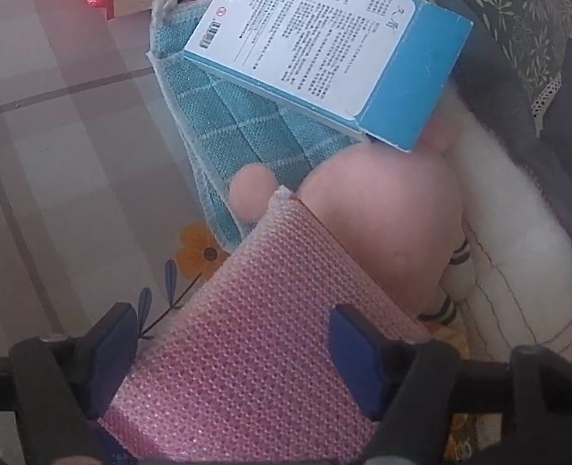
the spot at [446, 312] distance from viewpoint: 0.278 metres
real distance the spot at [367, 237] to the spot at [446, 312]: 0.086 metres
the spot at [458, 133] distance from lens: 0.289 metres
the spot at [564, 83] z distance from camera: 0.492 metres
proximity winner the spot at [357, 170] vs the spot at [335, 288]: the spot at [335, 288]
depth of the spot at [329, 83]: 0.234 metres
